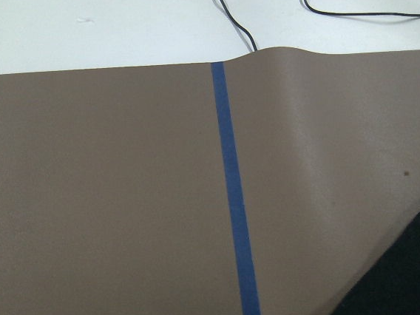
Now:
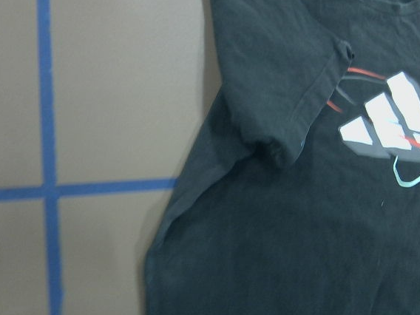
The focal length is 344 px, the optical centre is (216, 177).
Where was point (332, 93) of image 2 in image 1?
out of view
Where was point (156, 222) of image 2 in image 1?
out of view
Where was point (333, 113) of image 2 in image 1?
out of view
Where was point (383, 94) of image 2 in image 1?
out of view
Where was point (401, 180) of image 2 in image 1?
out of view
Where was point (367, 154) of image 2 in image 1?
out of view
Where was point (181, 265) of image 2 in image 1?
out of view
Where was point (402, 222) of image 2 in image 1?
out of view
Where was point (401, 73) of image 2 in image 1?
out of view
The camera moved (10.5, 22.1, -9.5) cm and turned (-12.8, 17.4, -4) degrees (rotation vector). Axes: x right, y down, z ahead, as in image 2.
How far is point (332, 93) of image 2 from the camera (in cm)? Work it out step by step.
Match in image 1: out of view, so can't triangulate
Depth ~ 35.9 cm
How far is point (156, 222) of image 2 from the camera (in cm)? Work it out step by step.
Match in image 1: out of view, so can't triangulate
Depth ~ 27.2 cm
